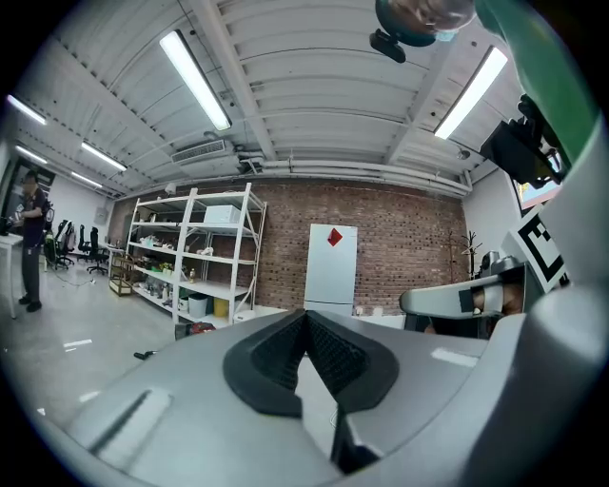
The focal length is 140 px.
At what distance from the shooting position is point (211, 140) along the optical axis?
6.091 ft

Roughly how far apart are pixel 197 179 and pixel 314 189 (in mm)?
2417

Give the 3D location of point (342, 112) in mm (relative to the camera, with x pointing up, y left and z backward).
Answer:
(1549, -477, -1350)

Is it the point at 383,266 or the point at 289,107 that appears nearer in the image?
the point at 289,107

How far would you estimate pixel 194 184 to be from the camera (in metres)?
2.617

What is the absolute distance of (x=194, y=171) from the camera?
2.222 meters

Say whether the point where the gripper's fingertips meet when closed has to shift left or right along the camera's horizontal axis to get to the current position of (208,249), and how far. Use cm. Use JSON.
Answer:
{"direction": "left", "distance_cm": 123.6}

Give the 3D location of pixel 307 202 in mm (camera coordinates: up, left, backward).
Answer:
(632, -86, -2276)

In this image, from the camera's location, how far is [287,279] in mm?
2094

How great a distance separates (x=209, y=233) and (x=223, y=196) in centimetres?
92.5

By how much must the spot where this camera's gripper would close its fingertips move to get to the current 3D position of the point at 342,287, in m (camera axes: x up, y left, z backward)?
(-0.436, -0.404, -1.310)

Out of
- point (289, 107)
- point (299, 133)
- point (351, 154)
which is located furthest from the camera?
point (351, 154)

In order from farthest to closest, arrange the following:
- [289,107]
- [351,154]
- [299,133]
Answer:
[351,154] > [299,133] > [289,107]

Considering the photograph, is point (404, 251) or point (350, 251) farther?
point (404, 251)

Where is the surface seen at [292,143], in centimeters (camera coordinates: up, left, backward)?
(155.7, 15.7, -201.5)

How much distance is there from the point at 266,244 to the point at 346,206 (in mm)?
1411

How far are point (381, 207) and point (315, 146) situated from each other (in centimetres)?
145.6

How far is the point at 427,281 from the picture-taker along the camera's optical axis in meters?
1.888

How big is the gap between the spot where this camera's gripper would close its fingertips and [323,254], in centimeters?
140.7

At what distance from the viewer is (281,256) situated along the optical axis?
2164 mm

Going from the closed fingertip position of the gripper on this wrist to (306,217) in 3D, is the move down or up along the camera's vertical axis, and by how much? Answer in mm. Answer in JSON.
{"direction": "up", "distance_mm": 426}

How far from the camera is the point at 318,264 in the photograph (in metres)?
1.484

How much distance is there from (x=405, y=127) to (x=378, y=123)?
366mm

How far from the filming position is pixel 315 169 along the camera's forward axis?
81.22 inches

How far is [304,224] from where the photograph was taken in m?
2.215

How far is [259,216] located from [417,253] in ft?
8.820
